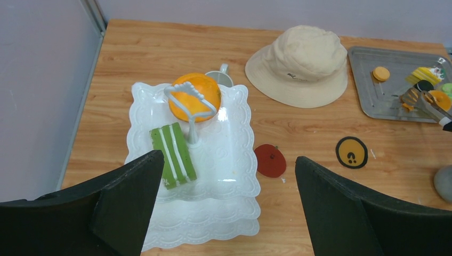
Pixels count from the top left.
To extend this photo's scene beyond the green striped pastry, continuing away from the gripper, should I add canvas on the left or right edge?
Answer: left
A robot reported the white mug as the less distant object compared with the green striped pastry. Was that report accurate?
Answer: no
Printing this photo line by line beginning at the top, would the white mug start printing later than the green striped pastry?
Answer: no
In pixel coordinates where y counts downward from the top row, which of the white mug or the green striped pastry has the smaller y value?
Answer: the white mug
If the image centre were the origin and the x-axis pointed left, would the white three-tier stand at column 144, row 106's x value be negative or positive?
Answer: positive
